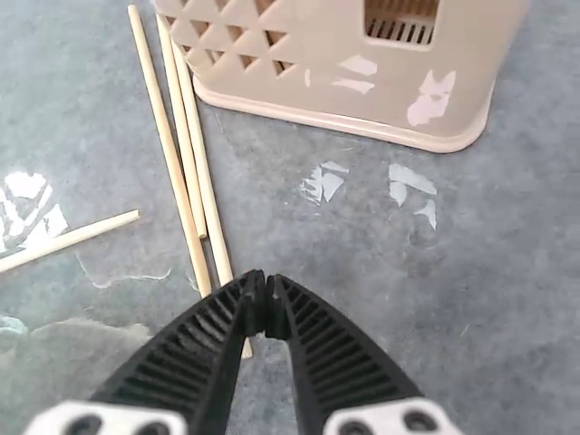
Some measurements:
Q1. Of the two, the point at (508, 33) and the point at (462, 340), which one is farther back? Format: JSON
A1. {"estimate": "point at (462, 340)"}

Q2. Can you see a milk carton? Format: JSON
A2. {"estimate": false}

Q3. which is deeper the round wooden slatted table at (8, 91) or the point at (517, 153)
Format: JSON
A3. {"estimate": null}

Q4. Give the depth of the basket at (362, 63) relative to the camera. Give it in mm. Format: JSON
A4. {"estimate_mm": 153}

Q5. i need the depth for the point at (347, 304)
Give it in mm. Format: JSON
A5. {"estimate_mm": 166}

